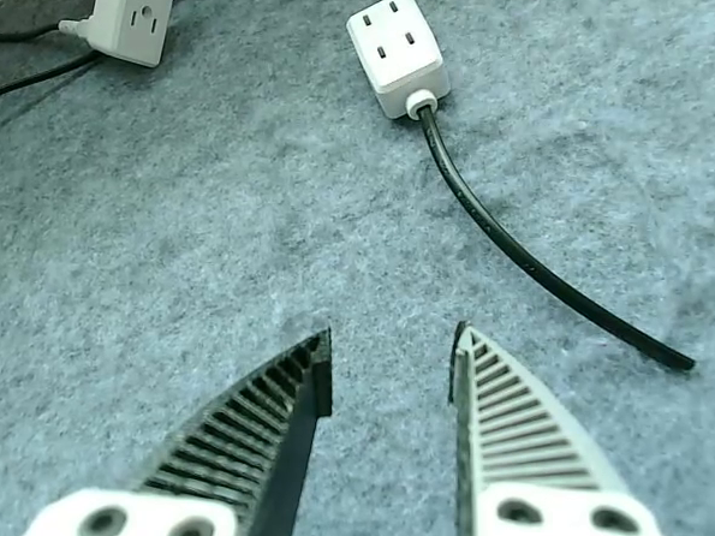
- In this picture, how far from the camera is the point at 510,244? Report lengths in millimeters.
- 175 mm
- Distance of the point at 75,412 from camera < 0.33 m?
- yes
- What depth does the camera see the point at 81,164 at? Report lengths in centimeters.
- 25.9 cm
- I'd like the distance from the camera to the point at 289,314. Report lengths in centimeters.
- 19.4 cm
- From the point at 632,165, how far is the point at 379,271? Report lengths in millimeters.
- 94 mm
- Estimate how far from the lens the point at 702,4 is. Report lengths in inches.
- 8.3 in
